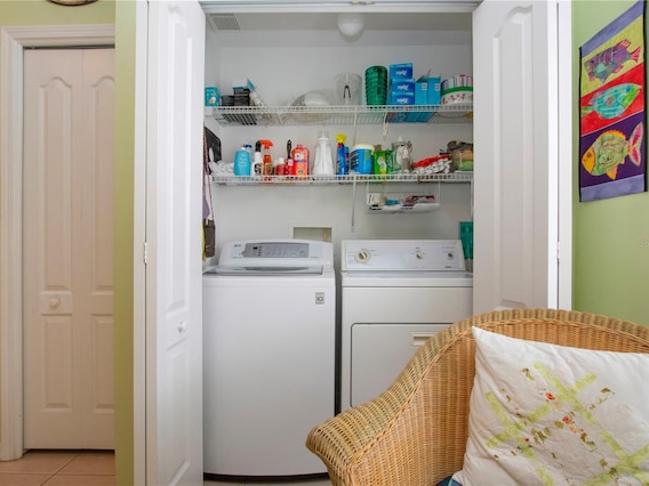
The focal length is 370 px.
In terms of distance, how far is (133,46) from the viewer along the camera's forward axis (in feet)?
4.65

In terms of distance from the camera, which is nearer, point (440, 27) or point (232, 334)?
point (232, 334)

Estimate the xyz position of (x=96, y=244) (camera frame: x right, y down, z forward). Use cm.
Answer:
(-122, 1, 193)

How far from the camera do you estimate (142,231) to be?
3.70ft

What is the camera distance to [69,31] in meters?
1.87

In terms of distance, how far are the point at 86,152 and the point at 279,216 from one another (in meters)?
1.11

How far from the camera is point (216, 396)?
66.1 inches

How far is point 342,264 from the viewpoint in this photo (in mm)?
2074

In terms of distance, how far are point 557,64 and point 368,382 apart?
56.4 inches

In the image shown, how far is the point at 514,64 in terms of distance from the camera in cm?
137

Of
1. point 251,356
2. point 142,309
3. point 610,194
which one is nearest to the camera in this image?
point 142,309

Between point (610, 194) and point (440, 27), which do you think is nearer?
point (610, 194)

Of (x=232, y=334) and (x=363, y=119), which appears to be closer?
(x=232, y=334)

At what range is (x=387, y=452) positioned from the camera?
2.92ft

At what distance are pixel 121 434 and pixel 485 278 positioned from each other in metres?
1.62

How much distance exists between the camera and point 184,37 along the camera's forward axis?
1428 millimetres

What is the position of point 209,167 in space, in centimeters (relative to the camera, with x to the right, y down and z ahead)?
(-63, -41, 199)

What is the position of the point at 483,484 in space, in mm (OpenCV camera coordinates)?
(389, 591, 909)

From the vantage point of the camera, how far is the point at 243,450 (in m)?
1.68

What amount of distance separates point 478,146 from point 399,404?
118 centimetres

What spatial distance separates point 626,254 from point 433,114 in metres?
1.25

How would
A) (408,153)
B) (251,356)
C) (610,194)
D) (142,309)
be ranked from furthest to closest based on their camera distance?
(408,153)
(251,356)
(610,194)
(142,309)

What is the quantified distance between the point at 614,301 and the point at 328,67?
1.95m
